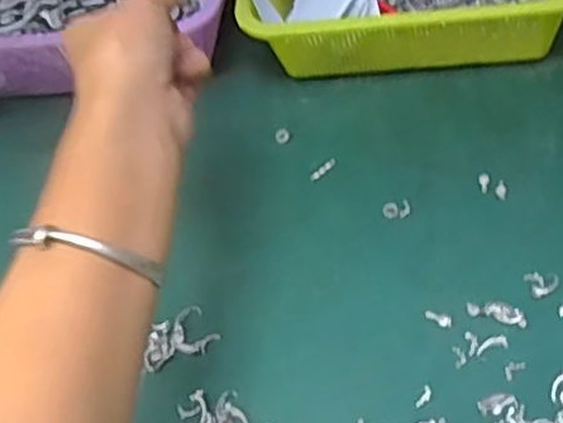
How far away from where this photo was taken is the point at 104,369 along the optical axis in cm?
26.5

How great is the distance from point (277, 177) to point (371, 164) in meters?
0.07

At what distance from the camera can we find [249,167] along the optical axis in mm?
560

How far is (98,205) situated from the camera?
11.32 inches

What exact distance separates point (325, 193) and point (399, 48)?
13.9cm

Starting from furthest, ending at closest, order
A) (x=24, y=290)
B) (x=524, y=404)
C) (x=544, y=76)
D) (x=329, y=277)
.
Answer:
(x=544, y=76) > (x=329, y=277) > (x=524, y=404) > (x=24, y=290)

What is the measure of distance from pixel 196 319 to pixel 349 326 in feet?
0.33

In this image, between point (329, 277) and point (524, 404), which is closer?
point (524, 404)

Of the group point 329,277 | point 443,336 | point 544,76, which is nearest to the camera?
point 443,336

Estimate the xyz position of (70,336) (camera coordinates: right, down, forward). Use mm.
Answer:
(-71, 43, 259)

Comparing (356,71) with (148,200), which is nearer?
(148,200)

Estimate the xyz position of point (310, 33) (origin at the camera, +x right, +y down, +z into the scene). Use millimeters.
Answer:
(25, -136, 568)

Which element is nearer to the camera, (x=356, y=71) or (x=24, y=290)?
(x=24, y=290)

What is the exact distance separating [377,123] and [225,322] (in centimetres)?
19.8

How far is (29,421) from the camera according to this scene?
0.789 feet

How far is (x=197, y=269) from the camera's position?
0.51m

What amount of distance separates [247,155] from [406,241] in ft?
0.49

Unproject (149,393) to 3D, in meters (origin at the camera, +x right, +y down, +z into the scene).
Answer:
(-0.079, 0.112, 0.459)

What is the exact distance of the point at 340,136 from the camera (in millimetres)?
566

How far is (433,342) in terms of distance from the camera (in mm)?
438

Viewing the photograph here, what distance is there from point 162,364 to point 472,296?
0.20 meters

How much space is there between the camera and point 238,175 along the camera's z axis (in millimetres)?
558

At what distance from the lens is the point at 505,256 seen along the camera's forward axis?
18.27 inches
